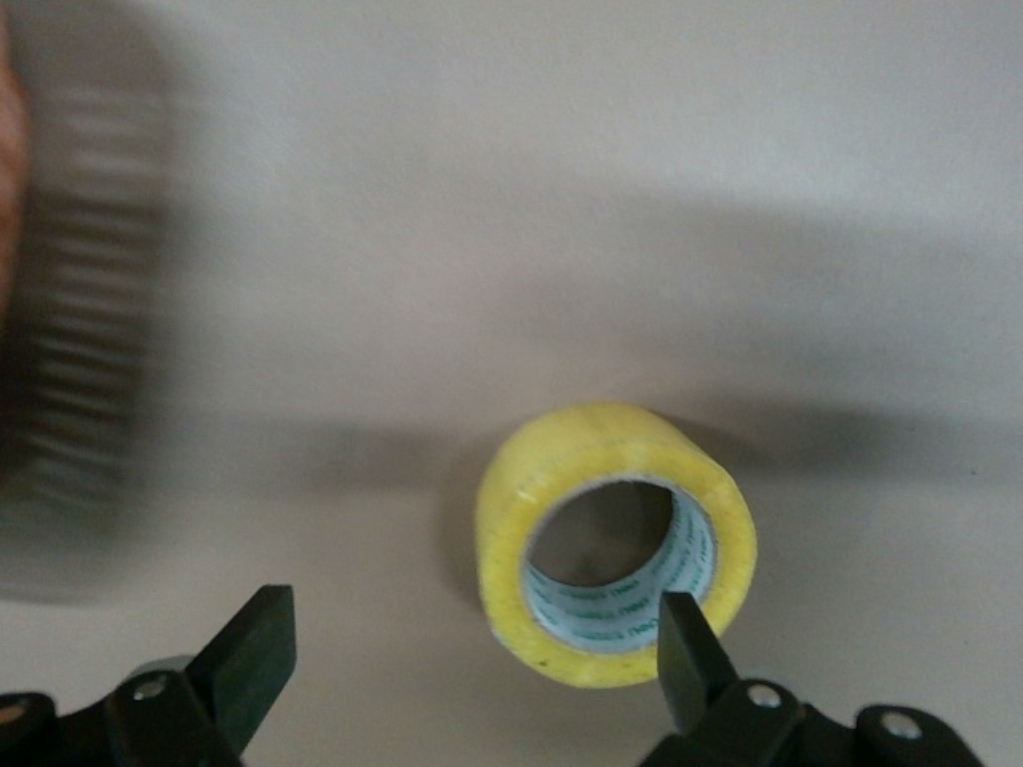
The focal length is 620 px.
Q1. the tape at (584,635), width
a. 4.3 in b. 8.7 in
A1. a

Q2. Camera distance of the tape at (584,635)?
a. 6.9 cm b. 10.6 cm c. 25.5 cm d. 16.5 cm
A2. c

